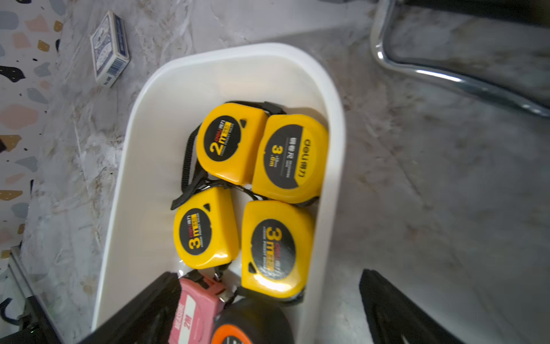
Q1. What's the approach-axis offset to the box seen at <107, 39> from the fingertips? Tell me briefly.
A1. 11 inches more.

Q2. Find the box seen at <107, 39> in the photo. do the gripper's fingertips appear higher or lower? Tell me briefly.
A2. In the photo, the gripper's fingertips appear lower than the box seen at <107, 39>.

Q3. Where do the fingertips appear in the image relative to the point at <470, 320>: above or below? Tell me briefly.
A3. The fingertips appear above the point at <470, 320> in the image.

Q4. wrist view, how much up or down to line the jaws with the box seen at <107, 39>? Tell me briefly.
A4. About 5 inches up.

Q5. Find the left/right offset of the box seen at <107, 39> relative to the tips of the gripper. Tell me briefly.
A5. 10 inches left or so.

